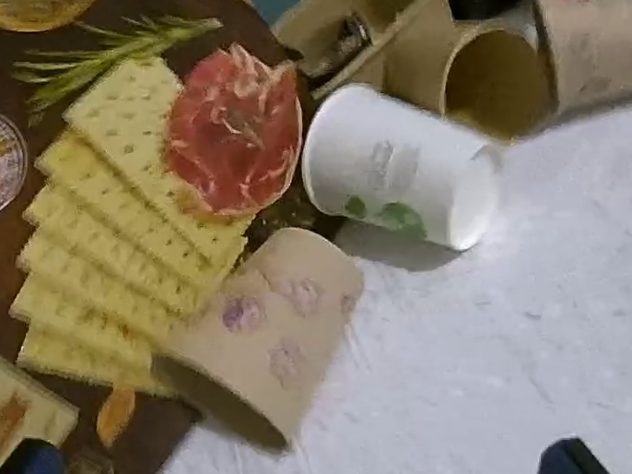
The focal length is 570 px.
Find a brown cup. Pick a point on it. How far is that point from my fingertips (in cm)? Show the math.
Where the fingertips would meet: at (298, 426), depth ≈ 13.1 cm
Brown cup: at (264, 343), depth ≈ 23.6 cm
Forward = object depth − fingertip depth = 23.6 − 13.1 = 10.5 cm
Right of the fingertips ≈ -1.4 cm
Down from the fingertips ≈ -0.8 cm
Straight-line distance = √(forward² + right² + down²) = √(10.5² + (-1.4)² + (-0.8)²) = 10.6 cm
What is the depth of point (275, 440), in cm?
27.0
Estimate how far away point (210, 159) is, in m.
0.269
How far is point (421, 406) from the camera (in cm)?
24.3
